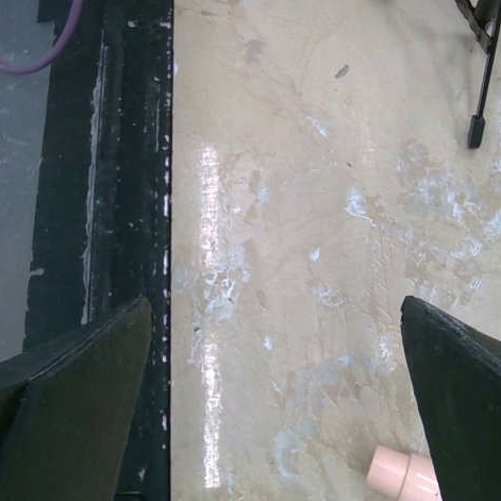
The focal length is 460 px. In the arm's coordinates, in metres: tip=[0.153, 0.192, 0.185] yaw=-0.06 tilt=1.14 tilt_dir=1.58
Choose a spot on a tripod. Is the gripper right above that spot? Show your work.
Tripod: at (486, 12)
Where the gripper would land: (313, 371)
Gap right in the picture ~ 0.132 m
Gap up in the picture ~ 0.239 m
Picture right, in the arm's axes = (cos(yaw), sin(yaw)) = (cos(-0.06), sin(-0.06)) = (0.998, -0.060)
Picture up, in the arm's axes = (-sin(yaw), cos(yaw)) = (0.060, 0.998)
Move = gap right * picture right + gap up * picture up = 0.132 * (0.998, -0.060) + 0.239 * (0.060, 0.998) = (0.146, 0.231) m
Target = tip + move = (0.153, 0.192) + (0.146, 0.231) = (0.299, 0.423) m
Length of the move = sqrt(0.146**2 + 0.231**2) = 0.273 m
Lined up (within 0.02 m)? 0.273 >= 0.02, so no
